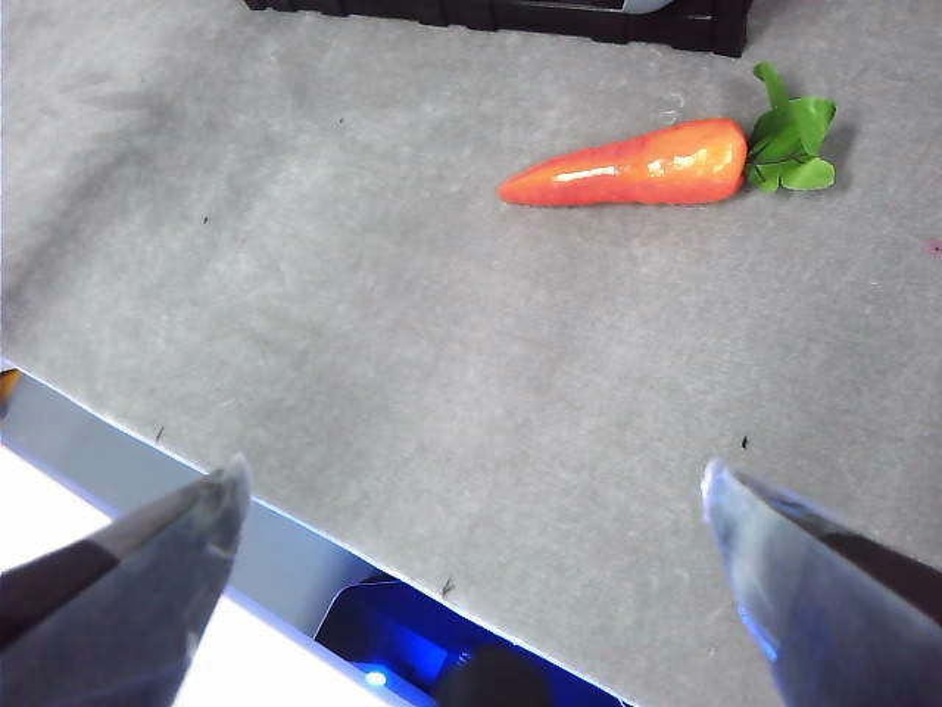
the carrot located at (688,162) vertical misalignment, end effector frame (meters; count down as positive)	-0.039
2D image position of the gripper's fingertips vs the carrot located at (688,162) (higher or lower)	lower
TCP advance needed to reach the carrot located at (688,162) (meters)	0.241
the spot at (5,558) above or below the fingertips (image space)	below
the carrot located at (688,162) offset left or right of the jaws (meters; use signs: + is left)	-0.107
